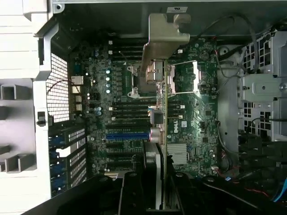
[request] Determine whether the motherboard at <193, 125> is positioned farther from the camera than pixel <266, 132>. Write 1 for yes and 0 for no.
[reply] 1
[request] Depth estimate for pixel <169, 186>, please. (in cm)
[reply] 11.5 centimeters
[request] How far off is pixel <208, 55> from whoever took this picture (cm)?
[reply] 37.6 centimeters
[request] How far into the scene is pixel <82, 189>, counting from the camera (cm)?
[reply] 8.9 centimeters
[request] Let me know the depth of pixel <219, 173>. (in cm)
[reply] 38.3 centimeters
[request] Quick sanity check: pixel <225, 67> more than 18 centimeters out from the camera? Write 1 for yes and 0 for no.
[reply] 1
